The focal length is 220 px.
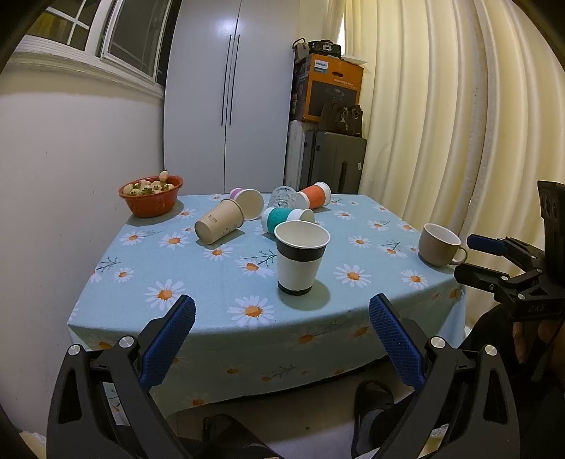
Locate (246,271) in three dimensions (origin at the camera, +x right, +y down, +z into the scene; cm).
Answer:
(-6.1, 5.7, 35.2)

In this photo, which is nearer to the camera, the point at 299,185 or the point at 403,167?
the point at 403,167

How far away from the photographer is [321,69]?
1.192m

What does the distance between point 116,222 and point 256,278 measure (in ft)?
2.902

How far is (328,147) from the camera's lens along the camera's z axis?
1298mm

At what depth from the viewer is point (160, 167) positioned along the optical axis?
4.895 ft

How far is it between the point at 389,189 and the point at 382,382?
1.084 m

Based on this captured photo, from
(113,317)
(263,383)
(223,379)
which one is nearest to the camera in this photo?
(113,317)

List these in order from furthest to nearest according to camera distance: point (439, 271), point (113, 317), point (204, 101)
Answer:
point (204, 101) > point (439, 271) > point (113, 317)

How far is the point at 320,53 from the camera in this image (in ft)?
3.717

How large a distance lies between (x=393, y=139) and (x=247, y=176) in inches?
45.98

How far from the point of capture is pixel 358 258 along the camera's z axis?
16.37 inches

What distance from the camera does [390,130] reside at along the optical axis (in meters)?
1.158

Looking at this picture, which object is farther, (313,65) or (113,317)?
(313,65)

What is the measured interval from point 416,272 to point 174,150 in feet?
5.732

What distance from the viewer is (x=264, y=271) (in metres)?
0.356

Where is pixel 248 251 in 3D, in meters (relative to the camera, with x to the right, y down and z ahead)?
(-0.066, 0.029, 0.404)

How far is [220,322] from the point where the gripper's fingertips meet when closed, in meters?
0.164

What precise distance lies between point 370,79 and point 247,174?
49.20 inches

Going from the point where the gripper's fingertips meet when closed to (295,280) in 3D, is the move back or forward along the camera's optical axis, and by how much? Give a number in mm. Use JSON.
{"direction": "forward", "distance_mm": 166}

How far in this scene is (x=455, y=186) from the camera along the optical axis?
76.8cm

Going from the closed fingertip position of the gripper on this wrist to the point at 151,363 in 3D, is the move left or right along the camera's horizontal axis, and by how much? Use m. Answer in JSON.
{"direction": "left", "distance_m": 0.049}

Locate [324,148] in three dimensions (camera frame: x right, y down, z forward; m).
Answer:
(0.259, -0.560, 1.298)

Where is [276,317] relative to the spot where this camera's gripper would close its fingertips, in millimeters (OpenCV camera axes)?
(-9, 72, 140)

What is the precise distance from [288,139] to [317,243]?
163.2 cm

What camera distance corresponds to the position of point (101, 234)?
660 millimetres

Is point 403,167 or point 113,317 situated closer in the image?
point 113,317
